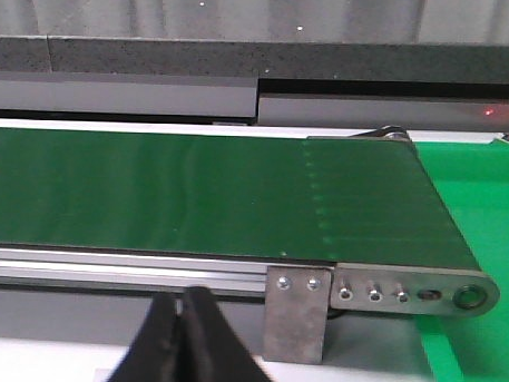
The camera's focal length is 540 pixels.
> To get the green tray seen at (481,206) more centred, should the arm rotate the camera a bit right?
Yes
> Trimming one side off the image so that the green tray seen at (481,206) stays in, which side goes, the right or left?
Left
